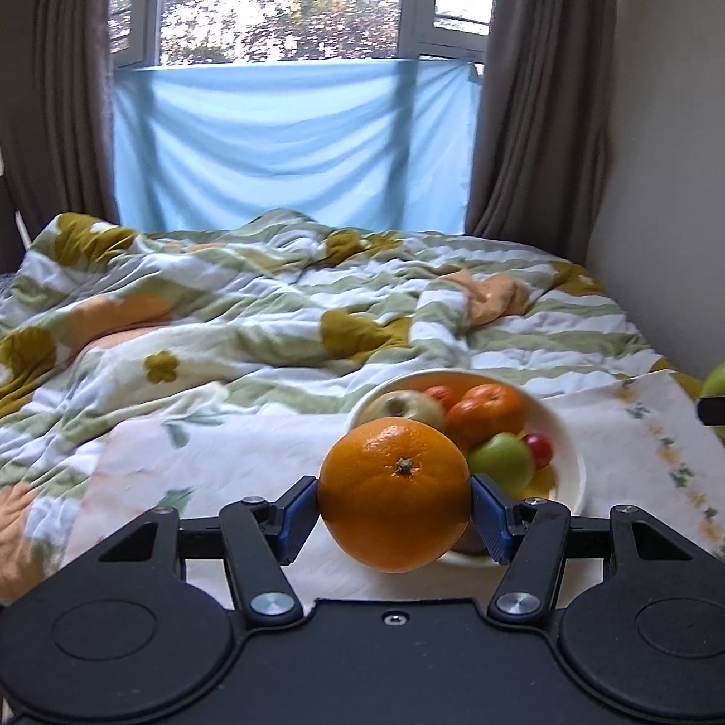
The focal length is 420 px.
Planning a pinch grasp: is the orange located at (393, 492) narrower than the 3.2 centimetres finger gap?
=> no
Which one is less deep in the scene, the white bowl located at (569, 469) or the orange located at (393, 492)?
=> the orange
Give me the direct distance from the white bowl located at (569, 469) to the orange located at (393, 492).
=> 24.4 centimetres
